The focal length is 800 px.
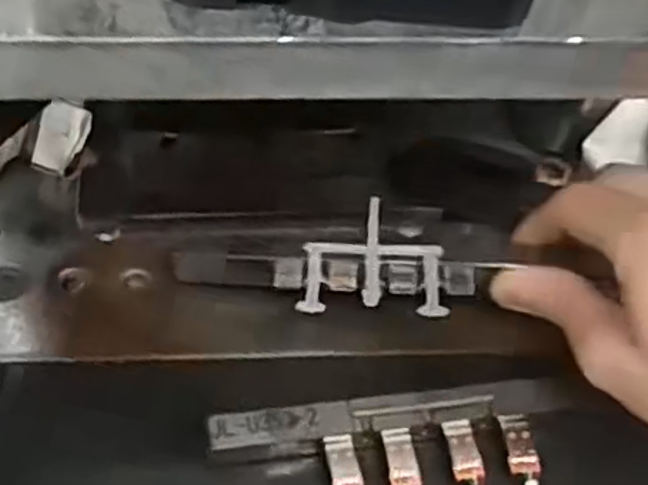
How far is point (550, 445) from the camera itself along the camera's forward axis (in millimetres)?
415

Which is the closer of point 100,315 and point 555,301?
point 555,301

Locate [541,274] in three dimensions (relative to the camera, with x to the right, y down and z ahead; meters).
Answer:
(0.087, 0.013, 0.335)

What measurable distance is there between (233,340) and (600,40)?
0.220 metres

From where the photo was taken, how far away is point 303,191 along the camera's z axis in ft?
1.311

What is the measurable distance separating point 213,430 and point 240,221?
11.6 cm

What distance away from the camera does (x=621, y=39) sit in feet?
0.776

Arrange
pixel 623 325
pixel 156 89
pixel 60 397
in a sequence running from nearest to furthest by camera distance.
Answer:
pixel 156 89 < pixel 623 325 < pixel 60 397

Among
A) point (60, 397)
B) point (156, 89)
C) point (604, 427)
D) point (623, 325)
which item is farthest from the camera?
point (604, 427)

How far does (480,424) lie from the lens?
34.2cm

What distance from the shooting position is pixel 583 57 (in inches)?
9.41

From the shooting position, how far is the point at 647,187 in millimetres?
331

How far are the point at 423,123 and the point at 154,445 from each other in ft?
0.654

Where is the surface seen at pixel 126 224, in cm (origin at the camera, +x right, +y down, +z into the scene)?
(-9.8, -0.9, 39.0)

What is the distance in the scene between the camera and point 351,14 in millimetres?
226

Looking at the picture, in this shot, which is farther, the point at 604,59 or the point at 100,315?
the point at 100,315

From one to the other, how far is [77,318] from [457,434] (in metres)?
0.175

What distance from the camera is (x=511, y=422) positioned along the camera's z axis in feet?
1.133

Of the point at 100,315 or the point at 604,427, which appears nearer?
the point at 100,315

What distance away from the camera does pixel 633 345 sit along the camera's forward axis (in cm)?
30.5

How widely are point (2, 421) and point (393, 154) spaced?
8.64 inches

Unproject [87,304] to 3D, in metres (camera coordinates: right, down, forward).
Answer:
(-0.111, 0.029, 0.368)

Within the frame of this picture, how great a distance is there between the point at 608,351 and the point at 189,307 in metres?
0.181
